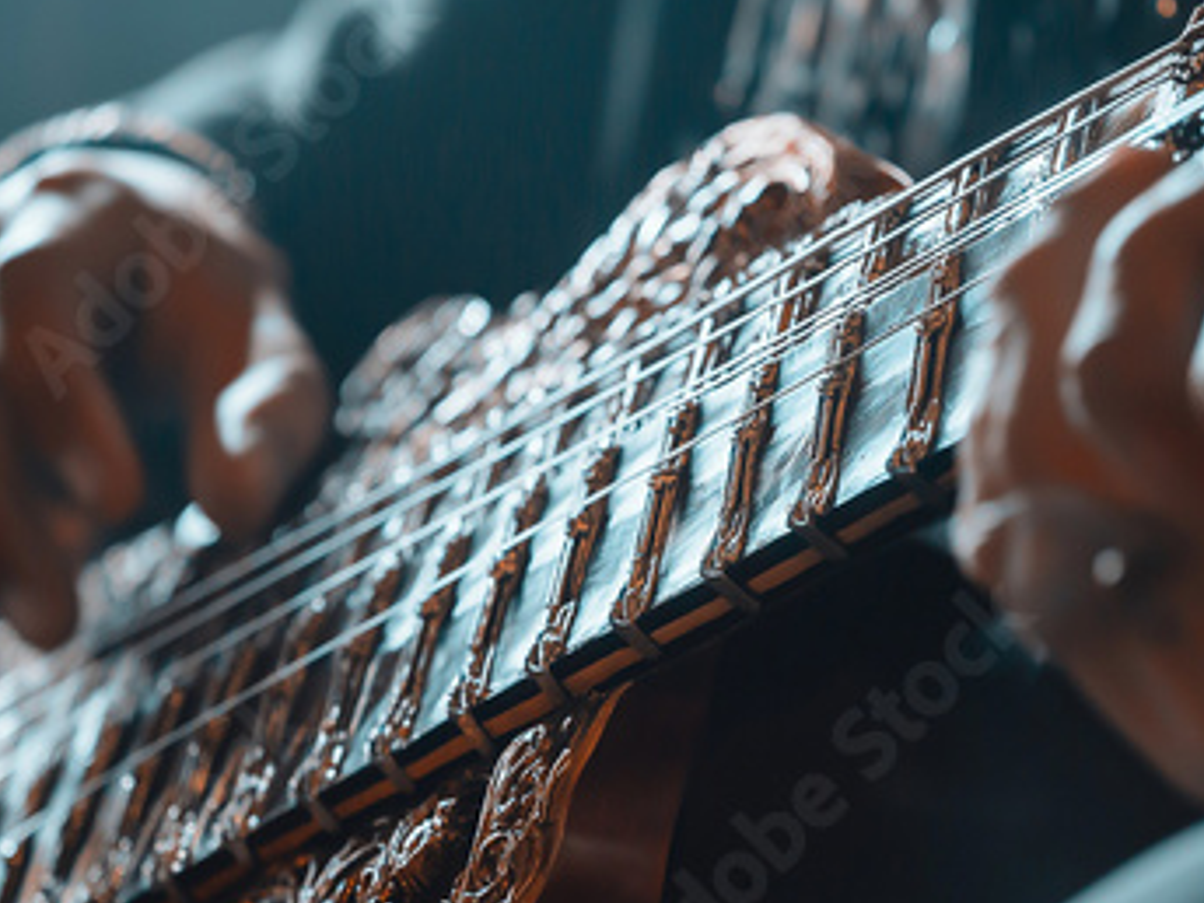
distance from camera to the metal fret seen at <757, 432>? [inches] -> The depth is 19.3 inches.
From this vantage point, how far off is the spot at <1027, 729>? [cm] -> Close to 48.6 centimeters.
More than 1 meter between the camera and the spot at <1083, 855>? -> No.
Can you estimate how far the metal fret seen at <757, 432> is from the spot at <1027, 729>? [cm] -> ~6.6 centimeters
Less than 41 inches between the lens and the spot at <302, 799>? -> Yes.
